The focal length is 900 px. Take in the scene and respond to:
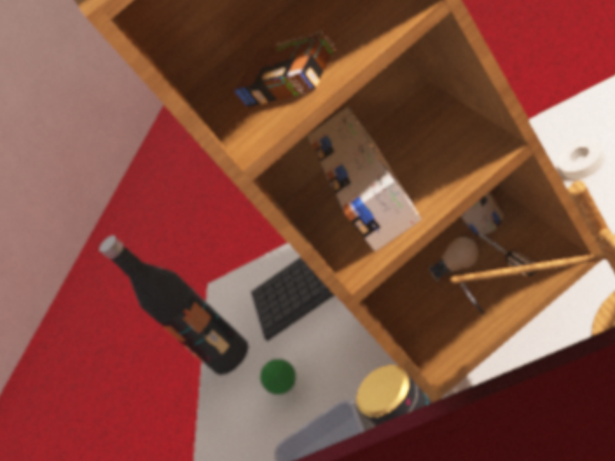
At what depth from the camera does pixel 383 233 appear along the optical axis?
108.0cm

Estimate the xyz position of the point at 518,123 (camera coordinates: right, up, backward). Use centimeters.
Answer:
(24.4, 12.4, -104.3)

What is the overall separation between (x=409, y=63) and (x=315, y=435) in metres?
0.536

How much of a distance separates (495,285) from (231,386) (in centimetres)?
47.2

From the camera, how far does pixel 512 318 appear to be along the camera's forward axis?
1.193 m

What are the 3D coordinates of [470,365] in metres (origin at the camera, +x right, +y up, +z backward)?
(0.218, -0.181, -1.187)

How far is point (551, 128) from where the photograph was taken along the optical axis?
143.0 cm

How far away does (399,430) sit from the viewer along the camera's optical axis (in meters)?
0.895

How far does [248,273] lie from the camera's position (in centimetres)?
164.3

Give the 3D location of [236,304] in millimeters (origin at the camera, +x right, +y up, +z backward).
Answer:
(-124, -132, -1600)

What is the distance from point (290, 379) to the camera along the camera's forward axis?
1348 mm

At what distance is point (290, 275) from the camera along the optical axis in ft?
5.043

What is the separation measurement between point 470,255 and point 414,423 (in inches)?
17.22

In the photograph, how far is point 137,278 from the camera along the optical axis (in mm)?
1372

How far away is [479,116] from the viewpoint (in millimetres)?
1154
